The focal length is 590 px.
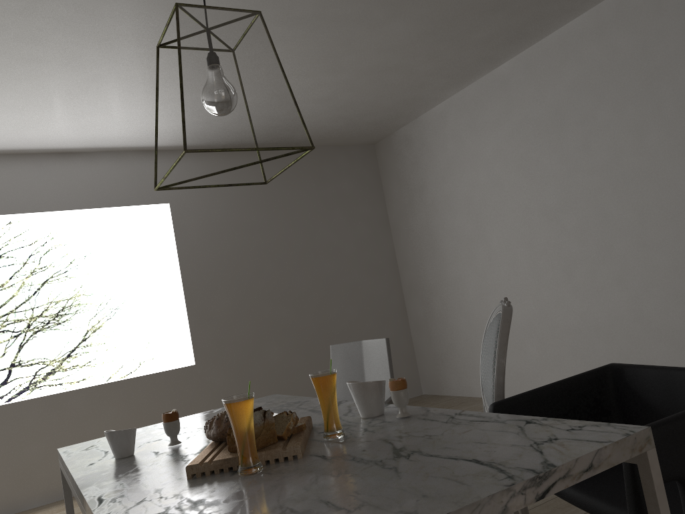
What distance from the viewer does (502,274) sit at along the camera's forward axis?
4396 mm

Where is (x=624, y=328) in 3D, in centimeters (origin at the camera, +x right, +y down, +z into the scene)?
(170, 43, 358)

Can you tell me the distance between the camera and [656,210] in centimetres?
332

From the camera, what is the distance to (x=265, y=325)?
4819mm

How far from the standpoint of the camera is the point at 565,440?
42.6 inches

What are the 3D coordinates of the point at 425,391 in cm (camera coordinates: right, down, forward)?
(76, 122, 539)

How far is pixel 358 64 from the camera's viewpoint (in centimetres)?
371

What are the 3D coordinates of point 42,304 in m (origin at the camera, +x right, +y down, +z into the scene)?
(-2.24, 0.35, 4.43)

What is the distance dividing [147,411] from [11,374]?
1.01 meters

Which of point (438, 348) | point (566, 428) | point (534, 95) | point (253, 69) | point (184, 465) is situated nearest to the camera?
point (566, 428)

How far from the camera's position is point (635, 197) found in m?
3.42

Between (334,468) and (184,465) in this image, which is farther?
(184,465)

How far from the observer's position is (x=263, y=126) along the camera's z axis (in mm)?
1331

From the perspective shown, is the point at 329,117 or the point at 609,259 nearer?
the point at 609,259

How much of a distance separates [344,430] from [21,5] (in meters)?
2.22

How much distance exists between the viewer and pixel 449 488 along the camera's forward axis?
93cm

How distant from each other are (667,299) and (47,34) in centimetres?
347

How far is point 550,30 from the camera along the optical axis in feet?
12.3

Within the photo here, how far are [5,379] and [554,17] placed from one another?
4.40m

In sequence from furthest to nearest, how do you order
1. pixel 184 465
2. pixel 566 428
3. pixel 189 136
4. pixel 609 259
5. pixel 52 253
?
pixel 52 253
pixel 609 259
pixel 184 465
pixel 189 136
pixel 566 428

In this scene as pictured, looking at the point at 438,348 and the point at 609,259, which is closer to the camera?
the point at 609,259

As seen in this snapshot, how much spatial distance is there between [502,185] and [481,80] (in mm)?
789

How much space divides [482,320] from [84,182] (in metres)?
3.17
